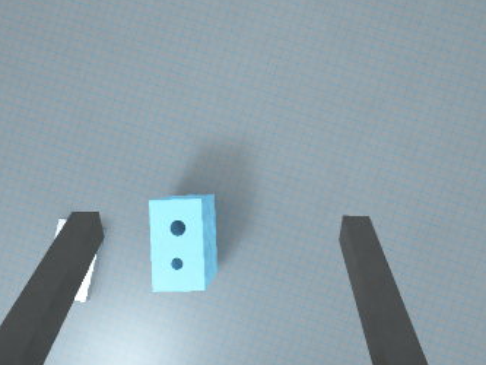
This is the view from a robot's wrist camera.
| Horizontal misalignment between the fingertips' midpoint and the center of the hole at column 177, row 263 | 9 centimeters |
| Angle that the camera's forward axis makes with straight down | 5° |
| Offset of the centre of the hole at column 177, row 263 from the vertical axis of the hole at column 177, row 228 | 3 centimeters |
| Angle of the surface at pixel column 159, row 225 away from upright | 90° |
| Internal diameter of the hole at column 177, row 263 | 1 centimeter |
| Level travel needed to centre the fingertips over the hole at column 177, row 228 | 7 centimeters |
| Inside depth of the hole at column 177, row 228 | 3 centimeters |
